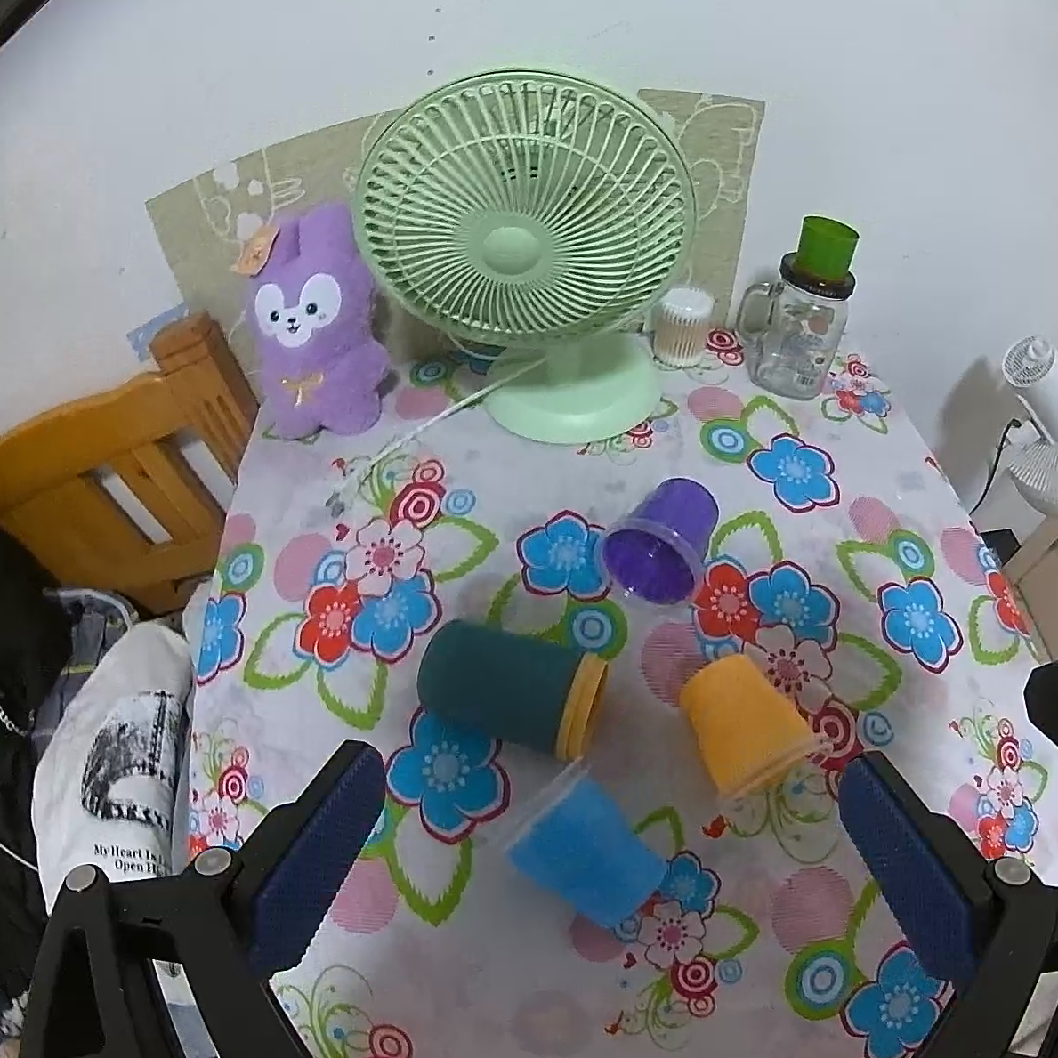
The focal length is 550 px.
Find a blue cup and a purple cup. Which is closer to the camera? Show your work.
Blue cup: at (576, 842), depth ≈ 25.2 cm
Purple cup: at (680, 517), depth ≈ 35.5 cm
Comparison: 25.2 < 35.5
Closer to the camera: blue cup
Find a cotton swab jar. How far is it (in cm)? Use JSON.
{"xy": [684, 311], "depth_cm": 48.0}
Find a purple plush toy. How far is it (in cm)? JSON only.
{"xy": [309, 300], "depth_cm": 37.4}
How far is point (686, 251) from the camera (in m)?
0.297
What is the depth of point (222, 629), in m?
0.372
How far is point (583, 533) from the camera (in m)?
0.423
